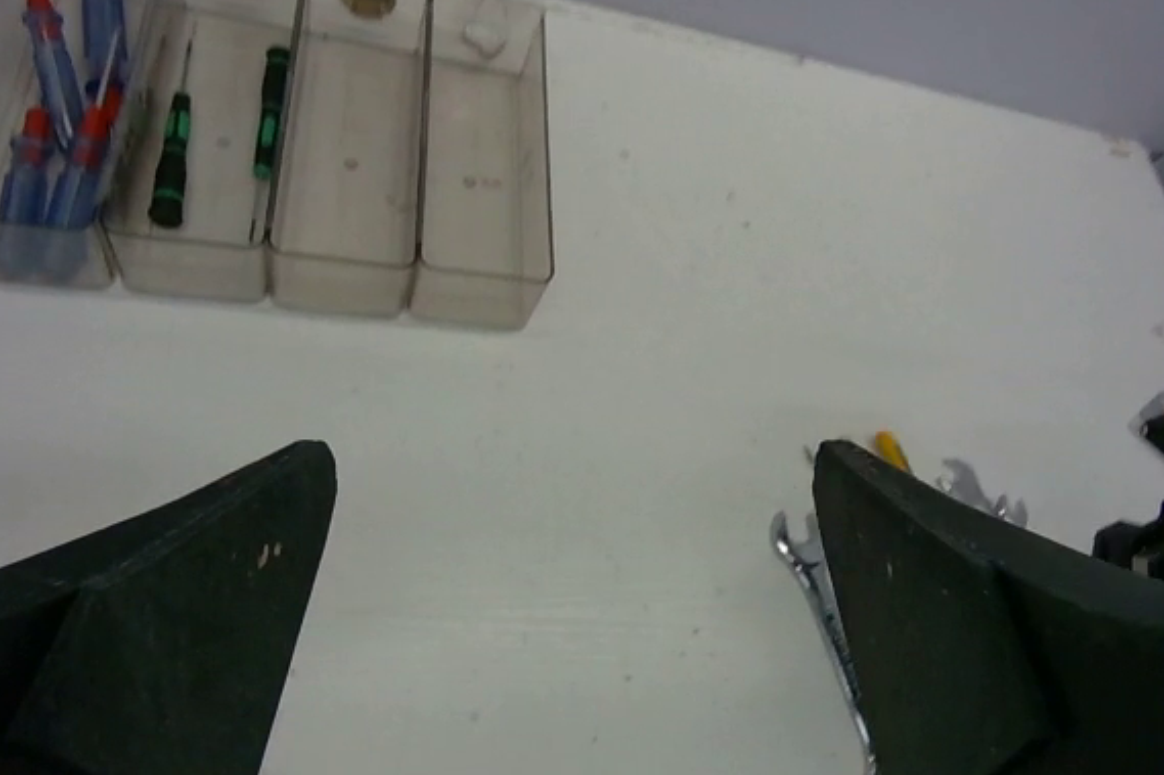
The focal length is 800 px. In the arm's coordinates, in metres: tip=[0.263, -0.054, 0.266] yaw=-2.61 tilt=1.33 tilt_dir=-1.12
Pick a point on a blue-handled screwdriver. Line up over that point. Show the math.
Blue-handled screwdriver: pixel (21, 205)
Spot straight below the gripper: (409, 634)
Error right in the image ~ -0.223 m
Error up in the image ~ 0.207 m
Image right, in the arm's axes = (cos(yaw), sin(yaw)) = (cos(-2.61), sin(-2.61)) = (-0.862, -0.507)
Image up, in the arm's axes = (-sin(yaw), cos(yaw)) = (0.507, -0.862)
Move = error right * image right + error up * image up = -0.223 * (-0.862, -0.507) + 0.207 * (0.507, -0.862) = (0.297, -0.065) m
Target = tip + move = (0.263, -0.054) + (0.297, -0.065) = (0.560, -0.119) m
Distance to move = sqrt(0.297**2 + (-0.065)**2) = 0.304 m
Lined up already (within 0.02 m)? 0.304 >= 0.02, so no
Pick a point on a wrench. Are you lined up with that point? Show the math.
Wrench: pixel (804, 557)
Spot straight below the gripper: (409, 634)
Error right in the image ~ 0.238 m
Error up in the image ~ 0.053 m
Image right, in the arm's axes = (cos(yaw), sin(yaw)) = (cos(-2.61), sin(-2.61)) = (-0.862, -0.507)
Image up, in the arm's axes = (-sin(yaw), cos(yaw)) = (0.507, -0.862)
Move = error right * image right + error up * image up = 0.238 * (-0.862, -0.507) + 0.053 * (0.507, -0.862) = (-0.178, -0.166) m
Target = tip + move = (0.263, -0.054) + (-0.178, -0.166) = (0.085, -0.220) m
Distance to move = sqrt((-0.178)**2 + (-0.166)**2) = 0.243 m
Lined up (within 0.02 m)? 0.243 >= 0.02, so no
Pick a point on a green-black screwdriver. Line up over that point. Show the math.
Green-black screwdriver: pixel (172, 168)
Spot straight below the gripper: (409, 634)
Error right in the image ~ -0.160 m
Error up in the image ~ 0.249 m
Image right, in the arm's axes = (cos(yaw), sin(yaw)) = (cos(-2.61), sin(-2.61)) = (-0.862, -0.507)
Image up, in the arm's axes = (-sin(yaw), cos(yaw)) = (0.507, -0.862)
Move = error right * image right + error up * image up = -0.160 * (-0.862, -0.507) + 0.249 * (0.507, -0.862) = (0.264, -0.134) m
Target = tip + move = (0.263, -0.054) + (0.264, -0.134) = (0.527, -0.188) m
Distance to move = sqrt(0.264**2 + (-0.134)**2) = 0.296 m
Lined up already (within 0.02 m)? 0.296 >= 0.02, so no
